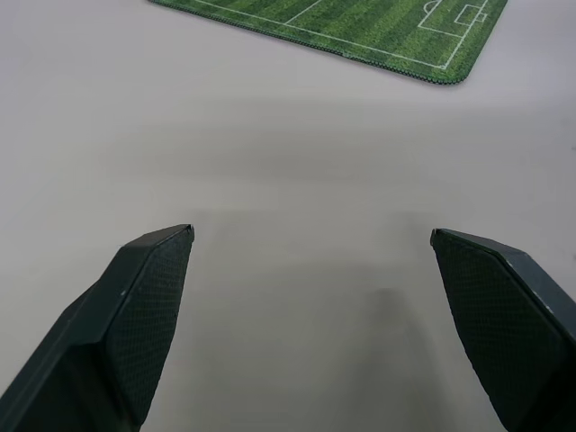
[request] In three-dimensional space, how far apart are the point at (94,317) and the point at (311,372), in inches?
[reply] 2.3
[request] How far does the point at (318,60) lie from the point of view of this shot, in inches?
[reply] 8.3
[request] From where this photo was taken, how far away is the point at (127,292), in inches?
[reply] 2.5
[request] the depth at the point at (430,238), in inches?
[reply] 4.4
